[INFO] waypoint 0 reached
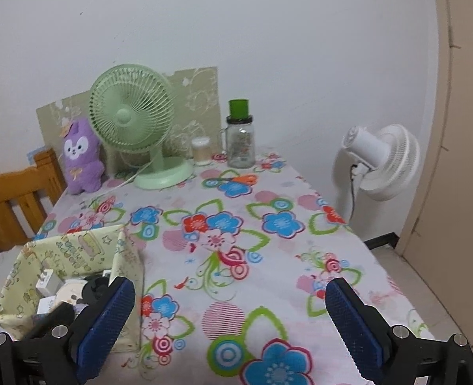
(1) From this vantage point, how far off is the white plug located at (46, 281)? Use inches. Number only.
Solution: 10.7
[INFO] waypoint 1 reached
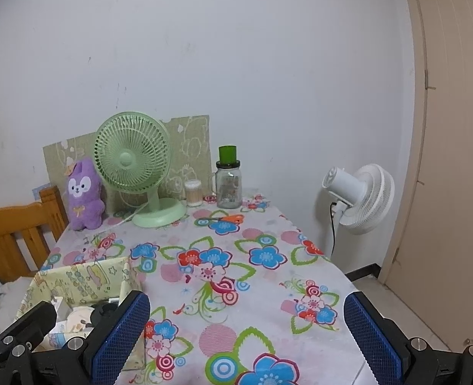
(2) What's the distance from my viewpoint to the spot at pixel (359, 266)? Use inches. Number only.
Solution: 49.1
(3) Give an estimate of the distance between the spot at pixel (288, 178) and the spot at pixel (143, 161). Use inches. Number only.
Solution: 22.2
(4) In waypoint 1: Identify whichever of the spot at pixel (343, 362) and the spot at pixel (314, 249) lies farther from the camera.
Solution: spot at pixel (314, 249)
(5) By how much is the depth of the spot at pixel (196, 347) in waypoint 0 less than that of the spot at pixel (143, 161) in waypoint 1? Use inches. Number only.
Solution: 11.1
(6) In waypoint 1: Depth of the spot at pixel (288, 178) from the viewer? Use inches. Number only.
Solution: 35.6
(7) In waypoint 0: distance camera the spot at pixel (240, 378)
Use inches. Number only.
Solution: 8.4
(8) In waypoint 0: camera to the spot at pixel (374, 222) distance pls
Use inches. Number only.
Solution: 45.8
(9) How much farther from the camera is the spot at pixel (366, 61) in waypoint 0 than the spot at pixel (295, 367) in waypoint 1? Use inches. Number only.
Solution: 19.1
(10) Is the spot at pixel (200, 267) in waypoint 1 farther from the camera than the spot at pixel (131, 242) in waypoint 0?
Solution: yes
